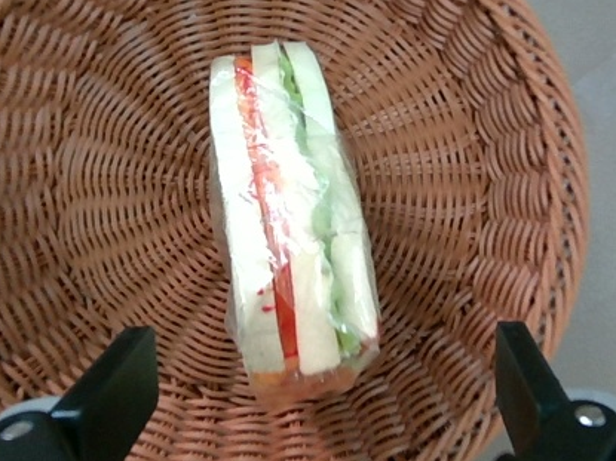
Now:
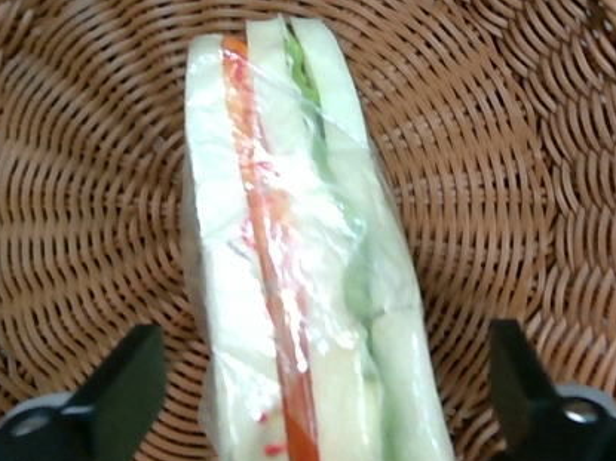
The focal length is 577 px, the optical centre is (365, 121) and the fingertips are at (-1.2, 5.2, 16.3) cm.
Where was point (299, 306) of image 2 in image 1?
[283, 230]
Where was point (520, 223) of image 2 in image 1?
[460, 188]
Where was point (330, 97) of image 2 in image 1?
[310, 98]
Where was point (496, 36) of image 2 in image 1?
[439, 49]
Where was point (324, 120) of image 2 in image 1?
[305, 115]
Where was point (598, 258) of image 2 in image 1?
[513, 211]
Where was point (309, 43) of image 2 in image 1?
[296, 60]
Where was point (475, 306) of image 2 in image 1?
[428, 251]
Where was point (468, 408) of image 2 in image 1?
[425, 329]
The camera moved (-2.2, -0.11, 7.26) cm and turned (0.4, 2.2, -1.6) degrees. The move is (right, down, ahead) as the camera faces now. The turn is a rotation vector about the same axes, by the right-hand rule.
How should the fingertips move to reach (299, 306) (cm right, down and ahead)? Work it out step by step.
Match in image 1: (283, 230)
Lens distortion: small
Corrected for the turn = (283, 230) rotated by (-0.4, -2.2, 1.6) degrees = (257, 232)
Shift in y = 232 − 306 = -74 px
Pixels from centre = 232 − 121 = 111 px
Depth = (focal length × move down − pixels from centre × move ahead) ÷ shift = (577 × (-0.11) − 111 × 7.26) ÷ (-74) = (-63.47 − 805.86) ÷ (-74) = -869.33 ÷ (-74) = 11.7 cm
Right of the camera = (x − centre x) × depth ÷ focal length = (299 − 365) × 11.7 ÷ 577 = -1.3 cm
Down from the camera = (y − centre y) × depth ÷ focal length = (306 − 121) × 11.7 ÷ 577 = 3.8 cm
Offset = (right, down, depth) − fingertips = (-1.3, 3.8, 11.7) − (-1.2, 5.2, 16.3) = (-0.1, -1.4, -4.6) cm
Between the fingers? no
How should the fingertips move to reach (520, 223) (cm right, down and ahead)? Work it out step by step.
Match in image 1: (460, 188)
Lens distortion: small
Corrected for the turn = (460, 188) rotated by (-0.4, -2.2, 1.6) degrees = (435, 194)
Shift in x = 435 − 520 = -85 px
Pixels from centre = 435 − 365 = 70 px
Depth = (focal length × move right − pixels from centre × move ahead) ÷ shift = (577 × (-2.2) − 70 × 7.26) ÷ (-85) = (-1269.4 − 508.2) ÷ (-85) = -1777.6 ÷ (-85) = 20.9 cm
Right of the camera = (x − centre x) × depth ÷ focal length = (520 − 365) × 20.9 ÷ 577 = 5.6 cm
Down from the camera = (y − centre y) × depth ÷ focal length = (223 − 121) × 20.9 ÷ 577 = 3.7 cm
Offset = (right, down, depth) − fingertips = (5.6, 3.7, 20.9) − (-1.2, 5.2, 16.3) = (6.8, -1.5, 4.6) cm
Between the fingers? no
